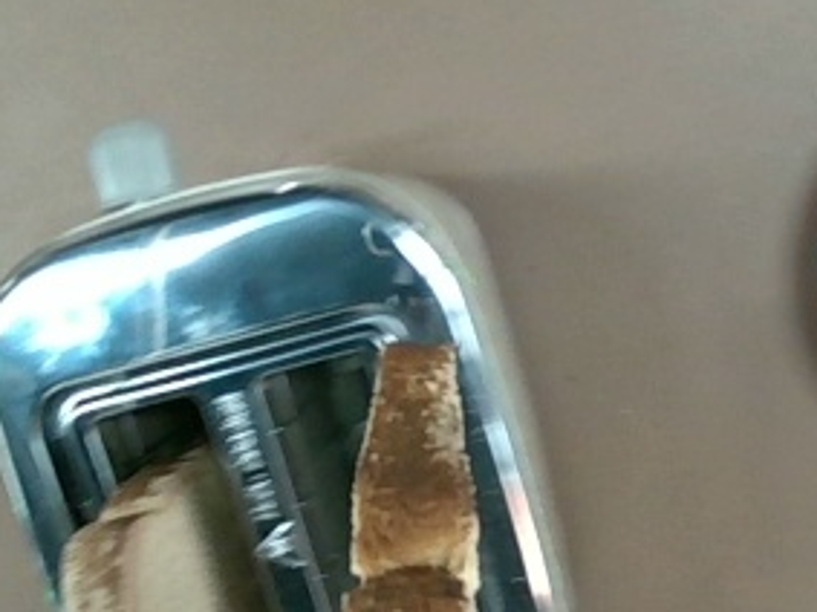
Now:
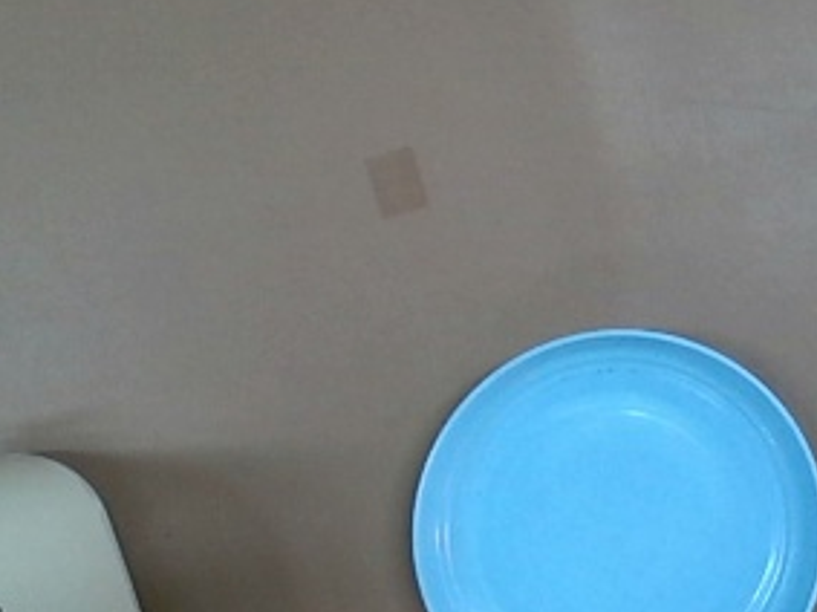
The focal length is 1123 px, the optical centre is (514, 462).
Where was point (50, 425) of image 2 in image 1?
[399, 143]
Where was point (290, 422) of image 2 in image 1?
[673, 135]
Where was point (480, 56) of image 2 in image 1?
out of view
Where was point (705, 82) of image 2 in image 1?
out of view
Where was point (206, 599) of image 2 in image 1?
[572, 339]
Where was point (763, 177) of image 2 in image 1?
out of view
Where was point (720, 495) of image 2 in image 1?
out of view
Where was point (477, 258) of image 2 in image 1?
out of view
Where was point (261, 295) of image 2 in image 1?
out of view
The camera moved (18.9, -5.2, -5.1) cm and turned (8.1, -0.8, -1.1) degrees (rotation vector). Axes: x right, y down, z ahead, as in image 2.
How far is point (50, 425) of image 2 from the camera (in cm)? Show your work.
Match in image 1: (399, 143)
Lens distortion: small
Without the rotation = (399, 143) rotated by (-8.1, 0.8, 1.1) degrees = (422, 307)
Shift in x = 422 - 50 = 372 px
Pixels from centre = 422 - 514 = -92 px
Depth = (focal length * move right - pixels from centre * move ahead) / shift = (1123 * 18.9 - (-92) * (-5.1)) / 372 = (21224.7 - 469.2) / 372 = 20755.5 / 372 = 55.8 cm
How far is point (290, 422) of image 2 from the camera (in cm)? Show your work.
Match in image 1: (673, 135)
Lens distortion: small
Without the rotation = (673, 135) rotated by (-8.1, 0.8, 1.1) degrees = (689, 304)
Shift in x = 689 - 290 = 399 px
Pixels from centre = 689 - 514 = 175 px
Depth = (focal length * move right - pixels from centre * move ahead) / shift = (1123 * 18.9 - 175 * (-5.1)) / 399 = (21224.7 - (-892.5)) / 399 = 22117.2 / 399 = 55.4 cm
